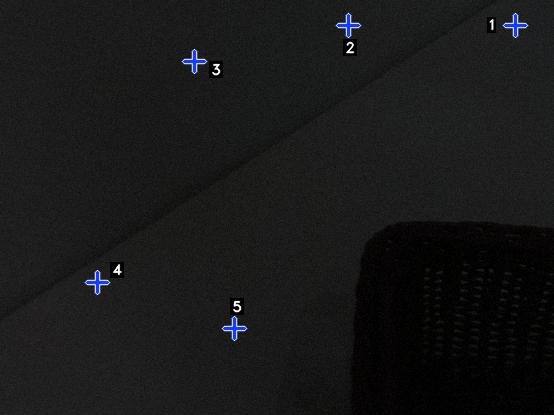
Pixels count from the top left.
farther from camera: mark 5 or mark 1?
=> Mark 1.
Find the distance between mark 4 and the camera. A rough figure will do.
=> 43 cm.
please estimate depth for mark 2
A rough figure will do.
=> 54 cm.
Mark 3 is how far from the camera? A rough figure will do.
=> 42 cm.
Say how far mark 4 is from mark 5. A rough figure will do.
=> 12 cm.
